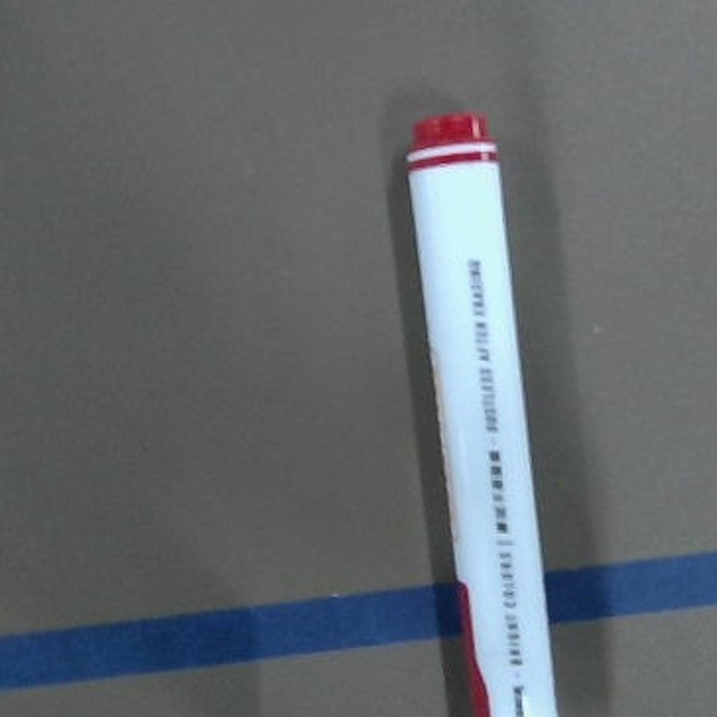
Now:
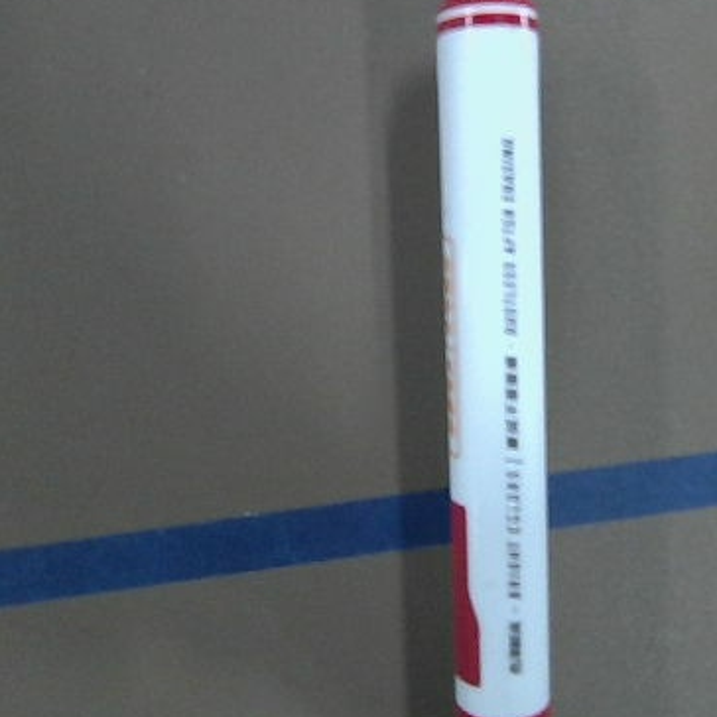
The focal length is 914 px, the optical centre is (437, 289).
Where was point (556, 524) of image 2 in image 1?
[633, 610]
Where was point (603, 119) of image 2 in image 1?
[684, 225]
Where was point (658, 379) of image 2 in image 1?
out of view
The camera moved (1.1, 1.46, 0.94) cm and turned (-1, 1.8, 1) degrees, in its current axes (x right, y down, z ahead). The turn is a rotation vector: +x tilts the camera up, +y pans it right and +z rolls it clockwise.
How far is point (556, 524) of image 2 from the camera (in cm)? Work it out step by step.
Same point in image 1: (633, 610)
Lens distortion: small
Without the rotation = (633, 610) rotated by (1, -1.8, -1) degrees = (607, 587)
Disparity in y = 587 - 524 = 63 px
Pixels from centre = 587 - 289 = 298 px
Depth = (focal length × move down - pixels from centre × move ahead) / disparity = (914 × 1.46 - 298 × 0.94) / 63 = (1334.44 - 280.12) / 63 = 1054.32 / 63 = 16.7 cm
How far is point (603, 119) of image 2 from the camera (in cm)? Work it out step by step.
Same point in image 1: (684, 225)
Lens distortion: small
Without the rotation = (684, 225) rotated by (1, -1.8, -1) degrees = (652, 205)
Disparity in y = 205 - 119 = 86 px
Pixels from centre = 205 - 289 = -84 px
Depth = (focal length × move down - pixels from centre × move ahead) / disparity = (914 × 1.46 - (-84) × 0.94) / 86 = (1334.44 - (-78.96)) / 86 = 1413.4 / 86 = 16.4 cm
